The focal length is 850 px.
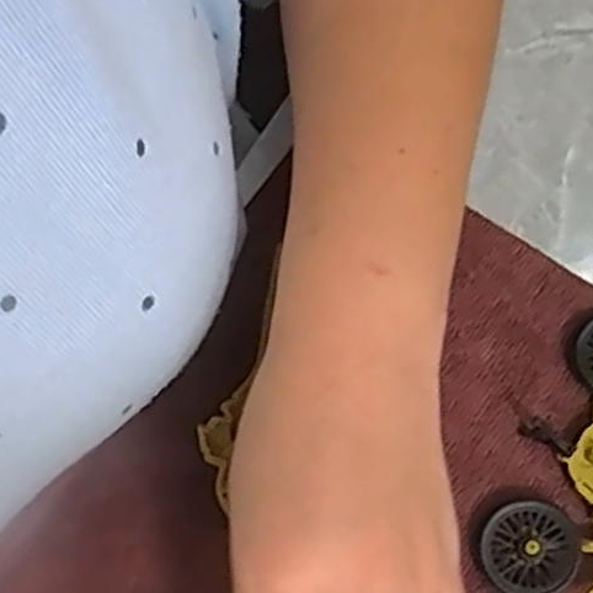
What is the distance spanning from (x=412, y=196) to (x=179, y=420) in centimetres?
12.9

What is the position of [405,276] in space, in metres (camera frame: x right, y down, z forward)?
(0.033, -0.005, 0.259)

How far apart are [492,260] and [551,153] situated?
6.2 cm

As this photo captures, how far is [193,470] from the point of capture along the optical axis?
0.323m

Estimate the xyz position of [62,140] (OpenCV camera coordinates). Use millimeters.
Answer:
(-60, -39, 222)

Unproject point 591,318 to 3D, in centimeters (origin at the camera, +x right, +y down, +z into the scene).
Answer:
(12.1, 1.0, 34.7)

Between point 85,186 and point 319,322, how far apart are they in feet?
0.256

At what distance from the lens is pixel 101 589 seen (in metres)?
0.315

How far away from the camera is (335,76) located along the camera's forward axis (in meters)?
0.300

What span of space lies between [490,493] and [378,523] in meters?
0.112

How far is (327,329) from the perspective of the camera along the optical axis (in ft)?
0.835

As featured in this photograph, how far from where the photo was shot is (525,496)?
323 mm

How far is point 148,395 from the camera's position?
0.951 ft

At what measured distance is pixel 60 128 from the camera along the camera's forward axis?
22.1 cm

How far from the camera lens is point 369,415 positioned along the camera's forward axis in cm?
24.1

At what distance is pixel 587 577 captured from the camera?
31.7cm
